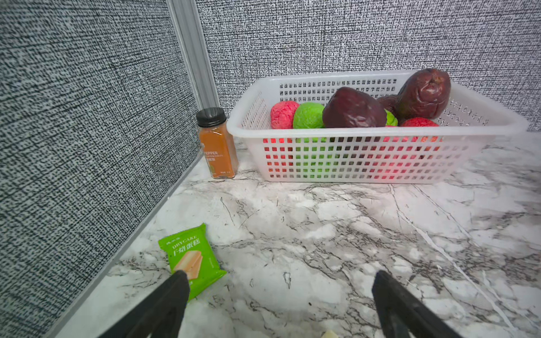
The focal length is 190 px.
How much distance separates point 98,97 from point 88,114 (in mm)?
28

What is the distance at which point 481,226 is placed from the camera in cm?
23.1

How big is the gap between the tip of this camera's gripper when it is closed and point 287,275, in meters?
0.12

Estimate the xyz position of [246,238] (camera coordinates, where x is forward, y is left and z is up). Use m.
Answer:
(0.238, 0.037, -0.079)

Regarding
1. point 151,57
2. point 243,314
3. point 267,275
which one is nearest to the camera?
point 243,314

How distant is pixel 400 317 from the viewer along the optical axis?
2.86 inches

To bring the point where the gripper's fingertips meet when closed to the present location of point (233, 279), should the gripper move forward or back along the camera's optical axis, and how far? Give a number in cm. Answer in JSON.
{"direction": "forward", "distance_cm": 10.7}

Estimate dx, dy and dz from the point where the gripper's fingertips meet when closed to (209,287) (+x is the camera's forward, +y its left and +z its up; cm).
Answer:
(10.3, 7.0, -6.2)

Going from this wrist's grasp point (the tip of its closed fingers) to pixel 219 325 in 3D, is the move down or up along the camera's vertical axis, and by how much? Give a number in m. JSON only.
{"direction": "down", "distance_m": 0.081}

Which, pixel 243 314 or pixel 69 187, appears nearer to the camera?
pixel 243 314

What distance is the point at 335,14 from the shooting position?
37.6cm

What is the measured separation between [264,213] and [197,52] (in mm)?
380

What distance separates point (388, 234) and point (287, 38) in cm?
40.5

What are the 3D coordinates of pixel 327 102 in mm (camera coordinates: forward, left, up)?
(423, -114, 146)

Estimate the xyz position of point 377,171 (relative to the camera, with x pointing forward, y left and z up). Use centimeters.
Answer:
(26.9, -14.4, 0.0)

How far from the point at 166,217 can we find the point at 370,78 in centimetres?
44.9

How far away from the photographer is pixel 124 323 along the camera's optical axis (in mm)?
62

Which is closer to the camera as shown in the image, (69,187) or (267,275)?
(267,275)

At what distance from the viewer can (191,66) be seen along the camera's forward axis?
44.2 cm

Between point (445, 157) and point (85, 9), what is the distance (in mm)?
489

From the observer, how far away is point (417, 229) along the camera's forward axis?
9.18 inches

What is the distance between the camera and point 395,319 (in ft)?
0.25

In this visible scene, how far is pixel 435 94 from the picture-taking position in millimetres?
275

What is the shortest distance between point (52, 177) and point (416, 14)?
2.017ft

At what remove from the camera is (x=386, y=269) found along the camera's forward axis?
0.658ft

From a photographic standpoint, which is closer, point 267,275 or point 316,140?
point 267,275

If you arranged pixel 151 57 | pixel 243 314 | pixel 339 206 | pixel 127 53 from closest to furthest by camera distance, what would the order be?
1. pixel 243 314
2. pixel 339 206
3. pixel 127 53
4. pixel 151 57
